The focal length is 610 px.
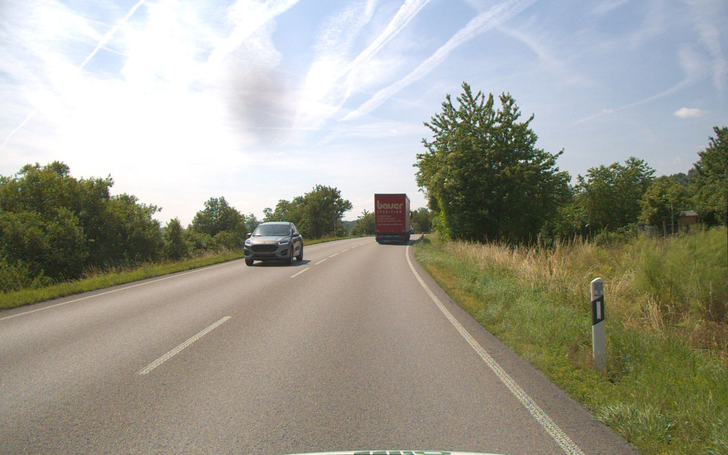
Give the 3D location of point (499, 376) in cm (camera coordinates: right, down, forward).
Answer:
(132, 149, 626)

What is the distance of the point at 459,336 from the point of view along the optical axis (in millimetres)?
8441

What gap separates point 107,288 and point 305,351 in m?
9.91

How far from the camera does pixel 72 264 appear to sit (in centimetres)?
2323

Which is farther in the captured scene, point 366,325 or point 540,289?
point 540,289

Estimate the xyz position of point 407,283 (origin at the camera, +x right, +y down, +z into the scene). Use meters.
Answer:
(0.99, 1.50, 16.27)

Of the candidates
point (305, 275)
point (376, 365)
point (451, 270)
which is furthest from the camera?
point (451, 270)

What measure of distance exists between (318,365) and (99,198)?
2251 cm

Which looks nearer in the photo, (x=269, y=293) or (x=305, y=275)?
(x=269, y=293)

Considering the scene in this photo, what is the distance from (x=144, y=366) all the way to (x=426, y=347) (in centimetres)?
334

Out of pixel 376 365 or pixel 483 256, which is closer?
pixel 376 365

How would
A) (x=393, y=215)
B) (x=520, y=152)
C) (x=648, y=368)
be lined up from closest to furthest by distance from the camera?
(x=648, y=368) < (x=520, y=152) < (x=393, y=215)

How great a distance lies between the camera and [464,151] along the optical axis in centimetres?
3404

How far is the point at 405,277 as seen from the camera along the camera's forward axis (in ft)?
59.2

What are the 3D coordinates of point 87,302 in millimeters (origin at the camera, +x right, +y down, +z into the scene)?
(-5696, 1507, 12343)

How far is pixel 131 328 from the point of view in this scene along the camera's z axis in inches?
357

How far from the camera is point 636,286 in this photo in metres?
10.6

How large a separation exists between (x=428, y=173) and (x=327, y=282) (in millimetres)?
22941

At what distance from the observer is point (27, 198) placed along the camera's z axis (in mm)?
26572

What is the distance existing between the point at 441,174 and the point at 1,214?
22.1 metres

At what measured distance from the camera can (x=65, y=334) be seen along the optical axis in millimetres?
8711

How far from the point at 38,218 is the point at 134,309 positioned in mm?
15860

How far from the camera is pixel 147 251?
1171 inches
